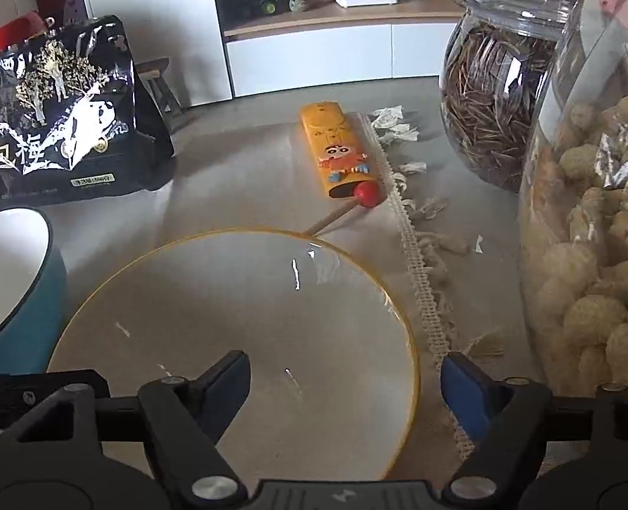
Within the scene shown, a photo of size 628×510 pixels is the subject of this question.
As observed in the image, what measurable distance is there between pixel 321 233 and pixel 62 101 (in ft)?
0.85

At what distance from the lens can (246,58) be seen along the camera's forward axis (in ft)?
4.58

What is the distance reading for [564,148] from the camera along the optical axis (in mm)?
146

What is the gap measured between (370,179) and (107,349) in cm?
22.0

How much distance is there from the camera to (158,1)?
1.21 meters

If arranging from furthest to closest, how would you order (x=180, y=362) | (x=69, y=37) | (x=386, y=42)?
(x=386, y=42), (x=69, y=37), (x=180, y=362)

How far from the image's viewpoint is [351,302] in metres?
0.19

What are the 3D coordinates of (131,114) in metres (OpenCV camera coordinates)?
(-0.152, -0.115, 0.327)

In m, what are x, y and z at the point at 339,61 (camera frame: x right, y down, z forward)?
(0.081, -0.679, 1.437)

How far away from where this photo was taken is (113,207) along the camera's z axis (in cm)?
36.1

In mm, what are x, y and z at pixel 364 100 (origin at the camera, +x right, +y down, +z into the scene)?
(162, -516, 1396)

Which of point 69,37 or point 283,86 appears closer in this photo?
point 69,37

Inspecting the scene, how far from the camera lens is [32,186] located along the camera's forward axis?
36.3 cm

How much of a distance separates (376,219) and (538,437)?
243 mm

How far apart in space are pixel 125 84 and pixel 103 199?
4.40 inches

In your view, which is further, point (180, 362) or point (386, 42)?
point (386, 42)

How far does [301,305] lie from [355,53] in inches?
56.00

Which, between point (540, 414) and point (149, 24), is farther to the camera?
point (149, 24)

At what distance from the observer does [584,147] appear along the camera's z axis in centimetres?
13.7

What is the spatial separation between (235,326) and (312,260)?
0.05 metres

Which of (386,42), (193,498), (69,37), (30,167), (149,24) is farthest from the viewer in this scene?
(386,42)

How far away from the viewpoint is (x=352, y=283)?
0.19 metres

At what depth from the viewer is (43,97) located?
321 millimetres
